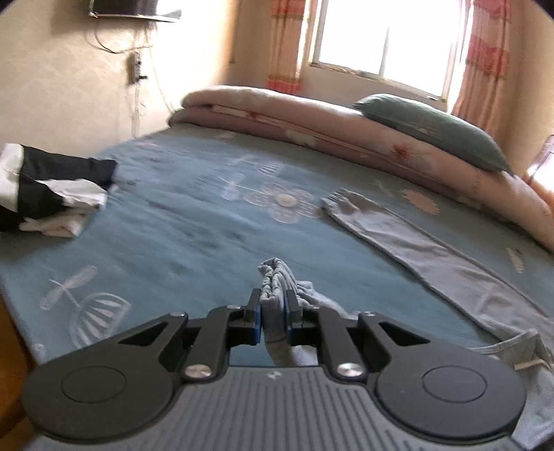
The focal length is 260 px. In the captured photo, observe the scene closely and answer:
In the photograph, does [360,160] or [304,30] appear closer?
[360,160]

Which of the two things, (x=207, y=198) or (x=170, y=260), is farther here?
(x=207, y=198)

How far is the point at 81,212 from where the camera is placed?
1.344 feet

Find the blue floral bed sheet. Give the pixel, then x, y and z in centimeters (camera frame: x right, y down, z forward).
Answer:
(180, 229), at (-17.0, -0.7, 45.1)

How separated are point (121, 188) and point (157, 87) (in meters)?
1.321

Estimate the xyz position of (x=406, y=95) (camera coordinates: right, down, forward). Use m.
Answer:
(1.243, -1.279, 1.916)

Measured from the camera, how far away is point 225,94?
1.011 metres

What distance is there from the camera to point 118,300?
0.306 metres

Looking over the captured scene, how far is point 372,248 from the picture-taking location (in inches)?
19.31

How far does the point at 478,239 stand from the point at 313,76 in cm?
219.6

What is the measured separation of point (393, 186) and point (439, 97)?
1.952 meters

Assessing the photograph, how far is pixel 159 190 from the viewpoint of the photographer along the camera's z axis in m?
0.550

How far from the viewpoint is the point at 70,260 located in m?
0.341

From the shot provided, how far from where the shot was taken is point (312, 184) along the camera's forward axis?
683 millimetres

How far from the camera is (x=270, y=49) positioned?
2.028m

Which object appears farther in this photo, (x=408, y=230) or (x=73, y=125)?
(x=73, y=125)

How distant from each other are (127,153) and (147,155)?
3.30 inches

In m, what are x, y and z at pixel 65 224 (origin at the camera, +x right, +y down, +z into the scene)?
(-0.404, -0.016, 0.378)
